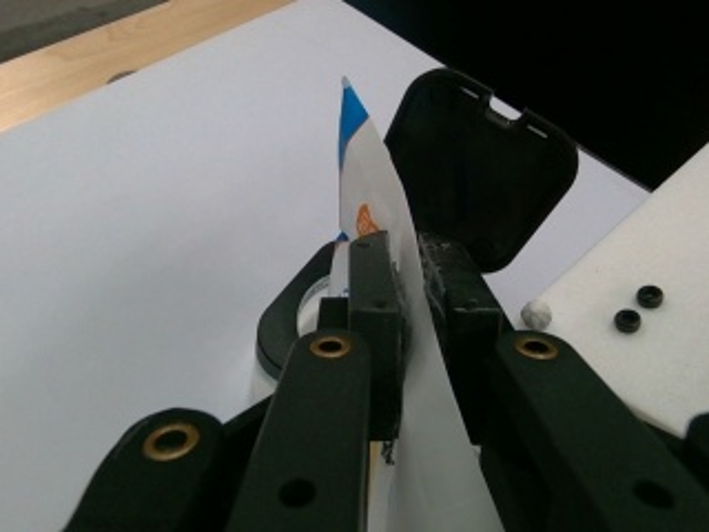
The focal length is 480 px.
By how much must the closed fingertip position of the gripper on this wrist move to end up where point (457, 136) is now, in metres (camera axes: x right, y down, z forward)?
(0.031, -0.054, 0.080)

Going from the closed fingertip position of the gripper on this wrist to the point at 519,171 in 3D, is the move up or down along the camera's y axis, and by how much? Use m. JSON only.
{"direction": "up", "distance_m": 0.039}

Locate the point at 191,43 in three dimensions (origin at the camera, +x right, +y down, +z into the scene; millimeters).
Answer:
(-148, -203, 435)

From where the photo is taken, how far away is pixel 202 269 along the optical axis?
0.29 m

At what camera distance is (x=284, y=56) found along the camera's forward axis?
1.405ft

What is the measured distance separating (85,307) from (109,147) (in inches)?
4.91

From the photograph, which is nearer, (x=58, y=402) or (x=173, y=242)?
(x=58, y=402)

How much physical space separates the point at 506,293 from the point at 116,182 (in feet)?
0.89

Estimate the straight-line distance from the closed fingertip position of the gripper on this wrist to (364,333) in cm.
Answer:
3.2

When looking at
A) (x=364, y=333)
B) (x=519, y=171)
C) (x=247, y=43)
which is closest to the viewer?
(x=364, y=333)

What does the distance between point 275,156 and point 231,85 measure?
85 millimetres

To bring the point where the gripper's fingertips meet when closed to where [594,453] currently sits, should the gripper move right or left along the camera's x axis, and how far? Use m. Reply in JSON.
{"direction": "right", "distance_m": 0.017}

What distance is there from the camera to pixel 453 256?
0.11 meters

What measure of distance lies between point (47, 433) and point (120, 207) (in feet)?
0.46

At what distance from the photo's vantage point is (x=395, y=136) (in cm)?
20.5

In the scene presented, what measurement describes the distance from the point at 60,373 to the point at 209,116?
0.700 ft

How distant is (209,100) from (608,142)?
17.31 inches

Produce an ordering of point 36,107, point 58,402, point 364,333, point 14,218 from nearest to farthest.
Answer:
point 364,333, point 58,402, point 14,218, point 36,107

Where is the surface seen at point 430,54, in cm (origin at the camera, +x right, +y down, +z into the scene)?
(8.8, -24.5, 55.6)

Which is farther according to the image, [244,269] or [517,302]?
[517,302]

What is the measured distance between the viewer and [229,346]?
269 mm

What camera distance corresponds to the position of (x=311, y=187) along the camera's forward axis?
13.71 inches

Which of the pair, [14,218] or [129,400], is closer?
[129,400]

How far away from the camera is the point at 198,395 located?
25.1 cm

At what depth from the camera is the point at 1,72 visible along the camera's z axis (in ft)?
1.22

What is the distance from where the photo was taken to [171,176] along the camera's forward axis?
0.33 meters

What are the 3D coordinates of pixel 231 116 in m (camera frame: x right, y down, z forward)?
(-0.095, -0.116, 0.372)
